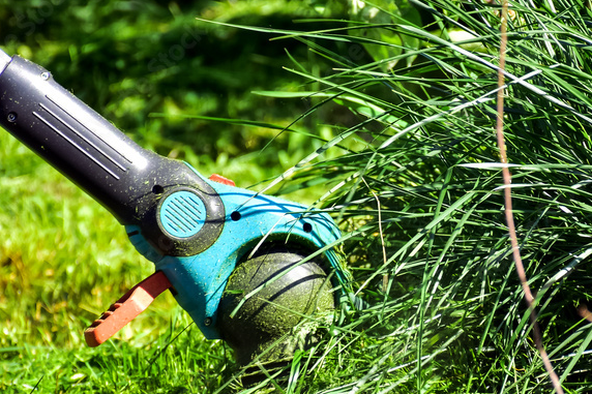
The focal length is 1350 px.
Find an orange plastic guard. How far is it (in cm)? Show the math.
Position in the image: (126, 308)
Edge pixels: (86, 342), (166, 276)
Apparent span = sqrt((166 - 86)^2 + (342 - 276)^2) = 104 px
True span ≈ 9.0 cm
Depth = focal length * true span / apparent span = 1350 * 9.0 / 104 = 116.8 cm
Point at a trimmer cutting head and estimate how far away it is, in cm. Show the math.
Position in the image: (273, 304)
Edge pixels: (232, 347), (316, 262)
Apparent span = sqrt((316 - 232)^2 + (347 - 262)^2) = 120 px
True span ≈ 10.5 cm
Depth = focal length * true span / apparent span = 1350 * 10.5 / 120 = 118.1 cm
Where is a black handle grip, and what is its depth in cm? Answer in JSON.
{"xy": [99, 155], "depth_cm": 116.4}
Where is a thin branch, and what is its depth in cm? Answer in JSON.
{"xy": [511, 217], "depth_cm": 96.5}
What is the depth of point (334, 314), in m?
1.187
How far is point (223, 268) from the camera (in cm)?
118.0
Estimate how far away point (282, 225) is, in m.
1.180
